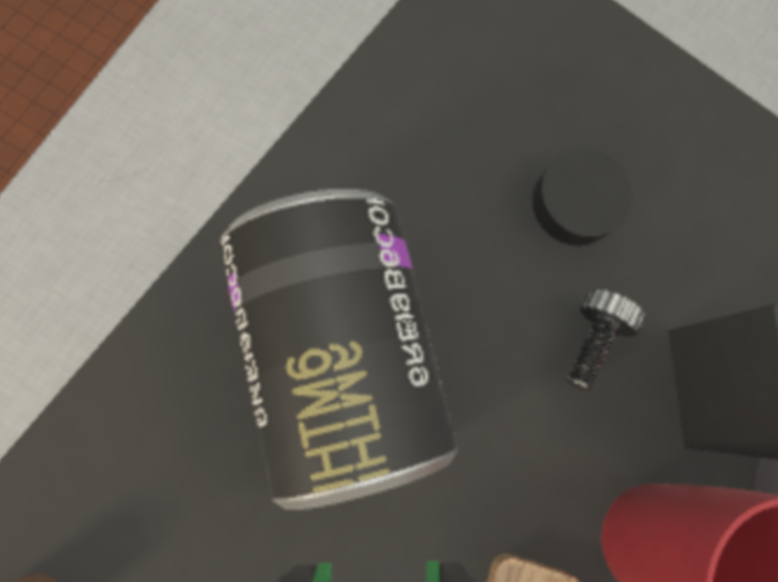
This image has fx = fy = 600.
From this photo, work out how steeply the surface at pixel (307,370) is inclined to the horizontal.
Roughly 20 deg.

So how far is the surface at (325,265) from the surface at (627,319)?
Roughly 14.1 cm.

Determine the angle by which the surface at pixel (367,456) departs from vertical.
Roughly 88 deg.

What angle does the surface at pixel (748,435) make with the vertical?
Roughly 0 deg.

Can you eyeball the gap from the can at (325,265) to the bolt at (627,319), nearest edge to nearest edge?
Roughly 6.4 cm.

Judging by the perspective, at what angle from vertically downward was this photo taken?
Roughly 11 deg.

